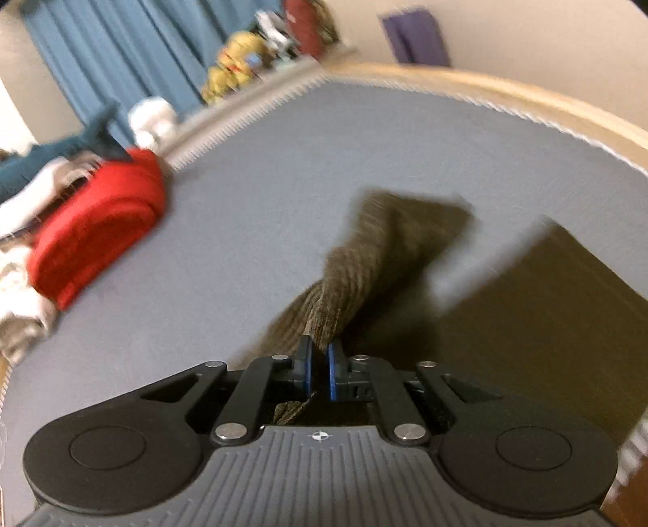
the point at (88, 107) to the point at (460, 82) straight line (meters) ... 2.138
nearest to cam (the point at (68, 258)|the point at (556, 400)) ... point at (556, 400)
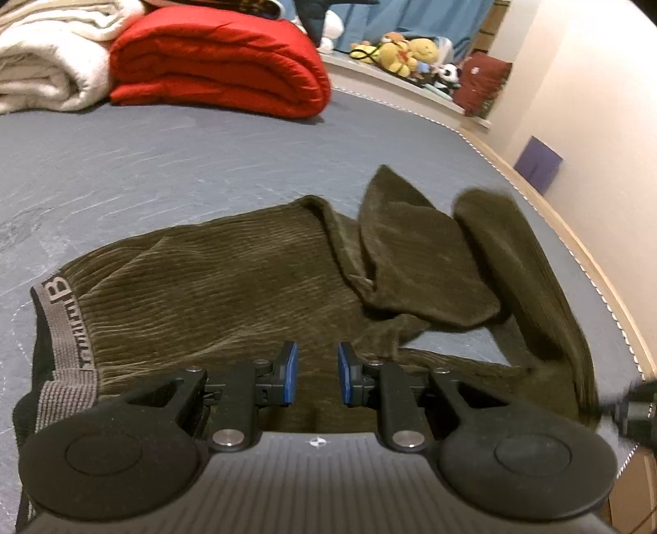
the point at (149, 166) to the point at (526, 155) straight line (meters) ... 1.557
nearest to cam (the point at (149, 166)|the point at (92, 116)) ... point at (149, 166)
